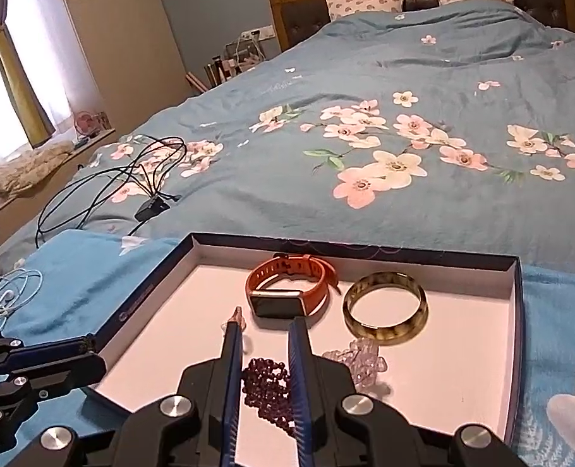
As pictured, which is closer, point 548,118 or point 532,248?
point 532,248

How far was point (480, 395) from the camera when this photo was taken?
0.200 metres

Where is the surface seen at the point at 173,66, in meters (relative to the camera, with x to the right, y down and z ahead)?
(-0.871, -1.304, 2.734)

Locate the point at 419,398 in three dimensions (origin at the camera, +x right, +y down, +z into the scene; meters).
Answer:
(0.082, 0.100, 0.212)

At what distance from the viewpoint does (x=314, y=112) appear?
79.6 centimetres

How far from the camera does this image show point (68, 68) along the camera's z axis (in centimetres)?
219.4

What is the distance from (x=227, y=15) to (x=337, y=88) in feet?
6.400

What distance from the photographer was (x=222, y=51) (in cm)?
259.3

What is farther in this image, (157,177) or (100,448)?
(157,177)

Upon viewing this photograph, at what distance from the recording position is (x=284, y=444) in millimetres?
209

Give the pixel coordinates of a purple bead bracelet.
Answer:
(268, 392)

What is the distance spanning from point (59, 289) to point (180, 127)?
880mm

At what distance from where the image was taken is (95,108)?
2.327m

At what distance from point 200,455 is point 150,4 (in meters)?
3.114

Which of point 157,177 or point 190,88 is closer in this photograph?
point 157,177

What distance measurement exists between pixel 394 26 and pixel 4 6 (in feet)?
7.847

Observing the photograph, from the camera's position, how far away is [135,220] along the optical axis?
76.1cm

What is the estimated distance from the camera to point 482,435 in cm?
6.1
